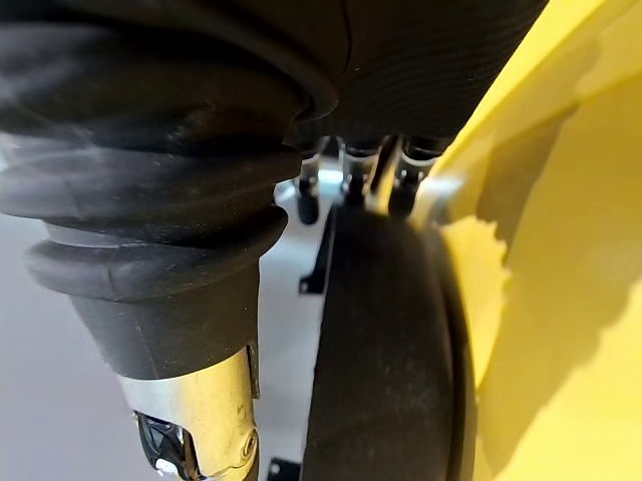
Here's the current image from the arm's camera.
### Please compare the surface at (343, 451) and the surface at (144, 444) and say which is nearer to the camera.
the surface at (144, 444)

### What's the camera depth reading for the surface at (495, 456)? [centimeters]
roughly 13.2 centimetres

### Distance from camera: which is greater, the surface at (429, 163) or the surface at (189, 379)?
the surface at (429, 163)

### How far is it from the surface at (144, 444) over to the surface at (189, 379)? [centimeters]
roughly 2.7 centimetres

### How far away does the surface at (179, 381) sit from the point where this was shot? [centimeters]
roughly 6.7 centimetres

